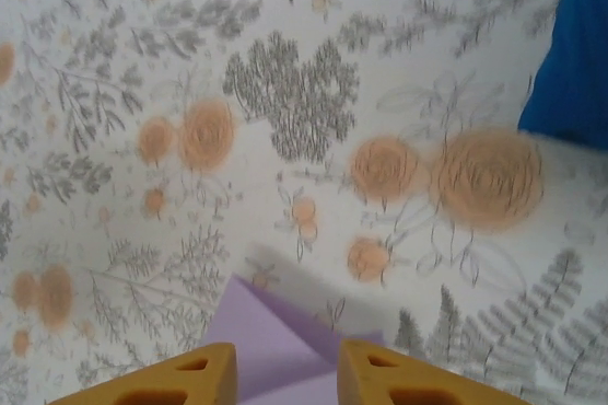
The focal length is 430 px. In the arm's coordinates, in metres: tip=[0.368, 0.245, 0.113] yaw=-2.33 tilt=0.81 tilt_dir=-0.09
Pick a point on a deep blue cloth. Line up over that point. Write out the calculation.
Deep blue cloth: at (582, 100)
Spot straight below the gripper: (418, 318)
Error right in the picture ≈ 0.060 m
Error up in the picture ≈ 0.066 m
Picture right, in the arm's axes = (cos(yaw), sin(yaw)) = (cos(-2.33), sin(-2.33)) = (-0.688, -0.725)
Picture up, in the arm's axes = (-sin(yaw), cos(yaw)) = (0.725, -0.688)
Move = error right × picture right + error up × picture up = 0.060 × (-0.688, -0.725) + 0.066 × (0.725, -0.688) = (0.007, -0.089) m
Target = tip + move = (0.368, 0.245) + (0.007, -0.089) = (0.375, 0.156) m
Distance to move = √(0.007² + (-0.089)²) = 0.089 m
Lined up before the move (within 0.02 m)? 0.089 ≥ 0.02, so no
